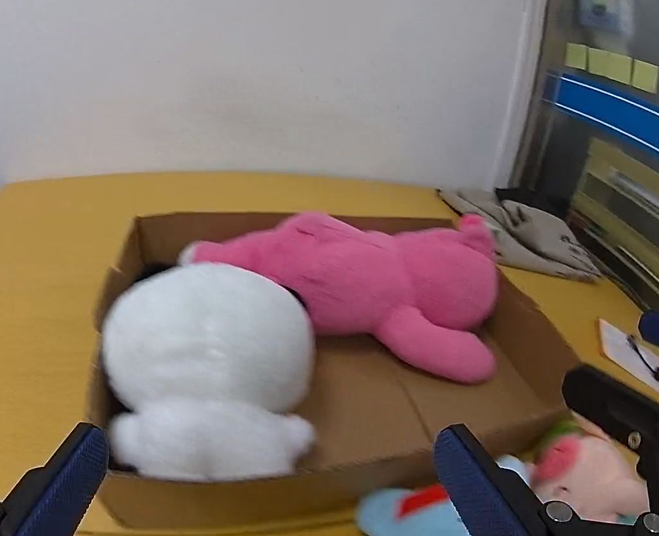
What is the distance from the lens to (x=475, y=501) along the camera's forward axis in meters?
0.080

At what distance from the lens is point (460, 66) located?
697mm

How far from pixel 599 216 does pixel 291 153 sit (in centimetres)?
71.1

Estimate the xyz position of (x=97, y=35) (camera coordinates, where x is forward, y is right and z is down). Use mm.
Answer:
(516, -380, -424)

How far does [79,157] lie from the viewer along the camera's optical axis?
24.65 inches

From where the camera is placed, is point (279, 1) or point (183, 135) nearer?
point (279, 1)

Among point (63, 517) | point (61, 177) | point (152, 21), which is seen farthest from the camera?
point (61, 177)

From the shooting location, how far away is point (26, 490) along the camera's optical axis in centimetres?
5.6

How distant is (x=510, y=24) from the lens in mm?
657

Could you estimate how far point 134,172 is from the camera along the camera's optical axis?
680 mm

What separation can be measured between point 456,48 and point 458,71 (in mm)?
49

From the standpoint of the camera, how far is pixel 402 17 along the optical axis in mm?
624

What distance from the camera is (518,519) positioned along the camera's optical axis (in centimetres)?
6.4

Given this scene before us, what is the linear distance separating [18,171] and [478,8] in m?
0.979

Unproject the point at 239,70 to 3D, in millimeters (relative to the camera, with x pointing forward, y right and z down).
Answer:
(624, -146, -352)

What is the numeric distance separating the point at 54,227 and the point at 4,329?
8.67 inches

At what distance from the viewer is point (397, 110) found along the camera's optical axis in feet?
2.387

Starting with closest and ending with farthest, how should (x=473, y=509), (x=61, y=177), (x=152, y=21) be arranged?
(x=473, y=509), (x=152, y=21), (x=61, y=177)

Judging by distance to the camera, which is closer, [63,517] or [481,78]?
[63,517]

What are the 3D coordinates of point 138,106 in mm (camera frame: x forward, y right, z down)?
(610, -329, -301)

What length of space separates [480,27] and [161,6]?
598 mm

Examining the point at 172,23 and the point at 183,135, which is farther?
the point at 183,135

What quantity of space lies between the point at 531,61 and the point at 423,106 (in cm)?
29.9
